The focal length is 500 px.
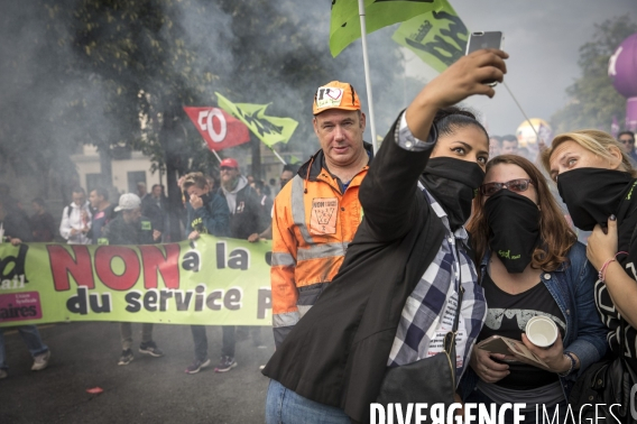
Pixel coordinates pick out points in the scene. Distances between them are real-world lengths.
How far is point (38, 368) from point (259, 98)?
6.16m

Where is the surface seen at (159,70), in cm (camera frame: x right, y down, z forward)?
(-264, -236, 835)

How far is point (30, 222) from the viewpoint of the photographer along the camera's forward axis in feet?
26.3

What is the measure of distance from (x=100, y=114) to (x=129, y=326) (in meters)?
5.52

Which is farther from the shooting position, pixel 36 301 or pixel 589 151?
pixel 36 301

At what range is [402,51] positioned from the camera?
1261cm

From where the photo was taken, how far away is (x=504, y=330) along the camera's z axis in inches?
70.4

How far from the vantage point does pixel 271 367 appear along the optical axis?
1336 millimetres

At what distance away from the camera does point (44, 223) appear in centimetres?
819

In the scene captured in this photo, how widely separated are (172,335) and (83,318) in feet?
4.34

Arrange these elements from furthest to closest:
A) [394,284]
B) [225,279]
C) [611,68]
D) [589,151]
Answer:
[611,68] > [225,279] > [589,151] > [394,284]

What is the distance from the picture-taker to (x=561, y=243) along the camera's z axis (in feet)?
6.02

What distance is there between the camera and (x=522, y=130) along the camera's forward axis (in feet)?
104

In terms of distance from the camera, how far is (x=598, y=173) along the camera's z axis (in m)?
1.73

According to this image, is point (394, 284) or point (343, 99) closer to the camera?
point (394, 284)

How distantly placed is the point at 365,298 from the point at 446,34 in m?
3.99

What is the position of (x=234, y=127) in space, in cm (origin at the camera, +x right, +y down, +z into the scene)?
(-118, -120, 711)

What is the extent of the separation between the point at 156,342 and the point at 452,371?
5389mm

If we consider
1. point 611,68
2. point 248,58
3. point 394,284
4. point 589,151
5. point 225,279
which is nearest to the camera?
point 394,284

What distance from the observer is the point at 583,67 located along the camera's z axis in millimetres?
39709

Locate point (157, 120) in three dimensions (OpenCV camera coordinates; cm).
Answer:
(-335, -190, 1044)

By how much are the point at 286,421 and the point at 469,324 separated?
549 millimetres

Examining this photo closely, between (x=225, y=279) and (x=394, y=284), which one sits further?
(x=225, y=279)
